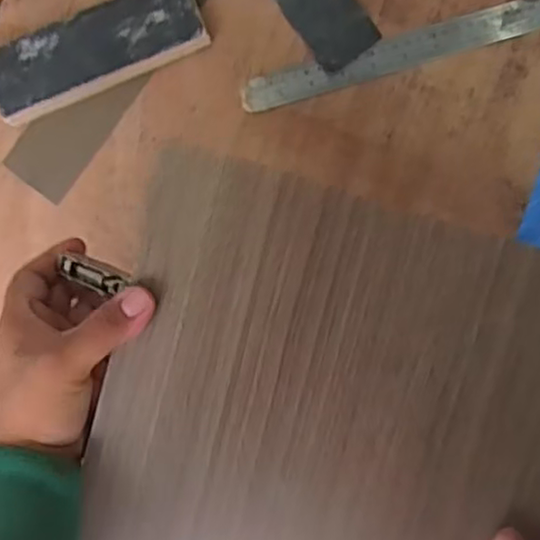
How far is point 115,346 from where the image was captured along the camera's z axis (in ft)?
1.255

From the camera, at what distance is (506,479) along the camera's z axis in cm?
42.8

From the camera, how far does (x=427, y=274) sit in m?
0.400

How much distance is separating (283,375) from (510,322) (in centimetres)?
14.7

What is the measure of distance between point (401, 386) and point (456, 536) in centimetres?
10.9

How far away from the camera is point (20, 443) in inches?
14.53

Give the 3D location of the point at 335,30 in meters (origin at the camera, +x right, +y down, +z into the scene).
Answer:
(0.052, -0.190, 0.532)

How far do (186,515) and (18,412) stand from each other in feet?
0.392

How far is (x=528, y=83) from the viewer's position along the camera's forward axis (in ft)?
1.686

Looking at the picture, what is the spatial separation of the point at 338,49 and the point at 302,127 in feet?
0.223

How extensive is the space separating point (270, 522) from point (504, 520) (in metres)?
0.156

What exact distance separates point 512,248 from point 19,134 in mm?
399

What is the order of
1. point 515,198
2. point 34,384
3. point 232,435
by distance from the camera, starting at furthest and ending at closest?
point 515,198 → point 232,435 → point 34,384

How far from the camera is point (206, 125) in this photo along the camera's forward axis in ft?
1.771

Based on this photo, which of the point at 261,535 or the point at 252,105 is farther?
the point at 252,105

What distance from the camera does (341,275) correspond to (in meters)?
0.397

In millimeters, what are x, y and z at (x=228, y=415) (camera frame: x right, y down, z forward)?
(-25, 88, 402)

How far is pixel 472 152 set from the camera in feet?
1.702

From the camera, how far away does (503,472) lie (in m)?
0.428

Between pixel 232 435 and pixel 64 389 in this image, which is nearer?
pixel 64 389

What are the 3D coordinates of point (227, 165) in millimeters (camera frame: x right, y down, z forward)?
(-24, -60, 384)

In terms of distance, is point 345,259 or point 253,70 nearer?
point 345,259

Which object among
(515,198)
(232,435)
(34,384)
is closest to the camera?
(34,384)
